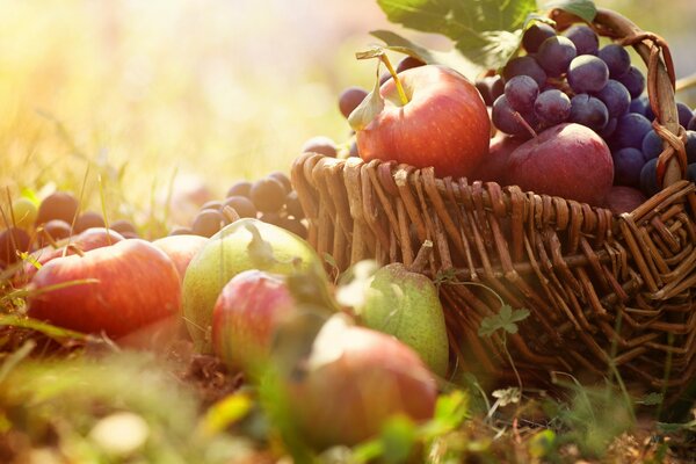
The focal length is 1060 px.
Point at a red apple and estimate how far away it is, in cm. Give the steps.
Pixel: (113, 291)
Endpoints: (28, 298), (179, 281)
Apparent span = √((179 − 28)² + (298 − 281)²) = 152 px
Actual span ≈ 7.9 cm
Depth = focal length × actual span / apparent span = 1060 × 7.9 / 152 = 55.1 cm
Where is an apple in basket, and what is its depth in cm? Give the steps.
Pixel: (423, 121)
Endpoints: (357, 107), (488, 133)
Apparent span = √((488 − 357)² + (133 − 107)²) = 134 px
Actual span ≈ 7.7 cm
Depth = focal length × actual span / apparent span = 1060 × 7.7 / 134 = 60.9 cm
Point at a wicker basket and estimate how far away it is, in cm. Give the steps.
Pixel: (536, 253)
Endpoints: (299, 197), (693, 284)
Apparent span = √((693 − 299)² + (284 − 197)²) = 403 px
Actual span ≈ 22.0 cm
Depth = focal length × actual span / apparent span = 1060 × 22.0 / 403 = 57.9 cm
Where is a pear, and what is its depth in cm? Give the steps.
Pixel: (407, 313)
Endpoints: (376, 272), (447, 369)
Apparent span = √((447 − 376)² + (369 − 272)²) = 120 px
Actual span ≈ 6.3 cm
Depth = focal length × actual span / apparent span = 1060 × 6.3 / 120 = 55.6 cm
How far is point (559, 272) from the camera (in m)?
0.57
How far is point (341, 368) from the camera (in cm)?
43.9
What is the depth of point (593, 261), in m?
0.56
